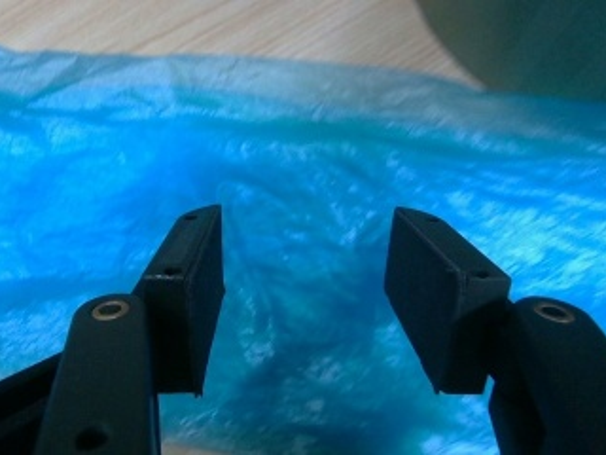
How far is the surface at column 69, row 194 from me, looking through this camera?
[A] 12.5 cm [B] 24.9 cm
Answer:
A
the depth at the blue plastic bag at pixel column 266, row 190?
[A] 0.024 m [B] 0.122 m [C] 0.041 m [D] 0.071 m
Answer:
B
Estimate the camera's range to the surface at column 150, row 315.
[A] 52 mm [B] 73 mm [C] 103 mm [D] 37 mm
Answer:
B
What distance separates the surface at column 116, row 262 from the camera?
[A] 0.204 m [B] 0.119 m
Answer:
B
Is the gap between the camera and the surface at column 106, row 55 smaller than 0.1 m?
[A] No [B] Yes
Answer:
A
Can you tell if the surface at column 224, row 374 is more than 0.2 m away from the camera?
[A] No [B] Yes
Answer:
A
